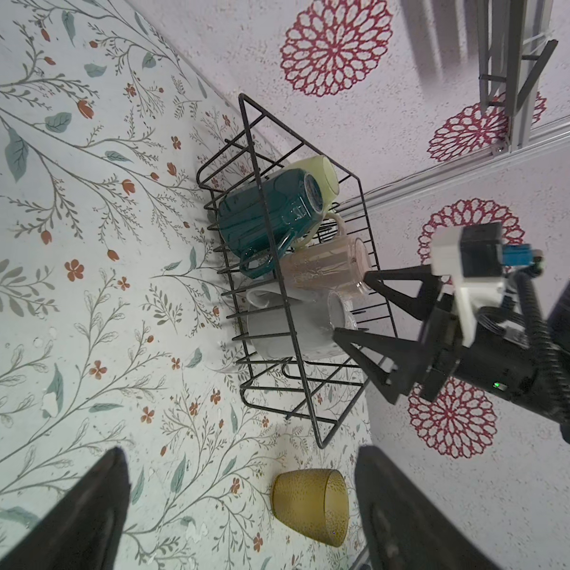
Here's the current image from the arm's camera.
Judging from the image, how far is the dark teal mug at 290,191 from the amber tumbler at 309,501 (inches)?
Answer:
About 13.0 in.
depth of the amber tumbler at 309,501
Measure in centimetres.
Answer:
It's roughly 36.6 cm from the lens.
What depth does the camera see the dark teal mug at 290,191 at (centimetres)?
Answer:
It's roughly 34.6 cm from the lens.
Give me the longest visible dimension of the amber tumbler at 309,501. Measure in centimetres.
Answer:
Maybe 9.6 cm.
